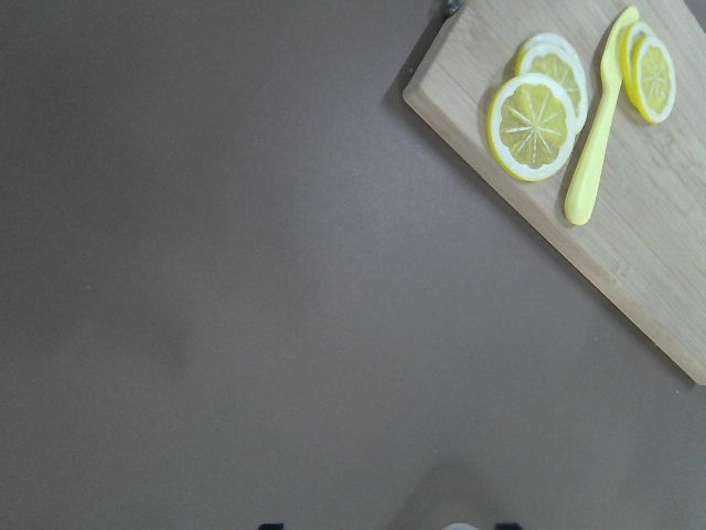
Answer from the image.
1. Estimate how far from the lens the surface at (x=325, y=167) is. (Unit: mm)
It's about 255 mm away.
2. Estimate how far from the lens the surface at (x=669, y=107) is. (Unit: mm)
It's about 362 mm away.
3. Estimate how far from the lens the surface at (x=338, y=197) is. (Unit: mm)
It's about 257 mm away.
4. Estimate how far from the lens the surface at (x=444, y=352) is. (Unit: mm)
It's about 283 mm away.
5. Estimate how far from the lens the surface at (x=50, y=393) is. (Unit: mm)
It's about 193 mm away.
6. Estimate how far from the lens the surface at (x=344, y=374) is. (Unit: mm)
It's about 253 mm away.
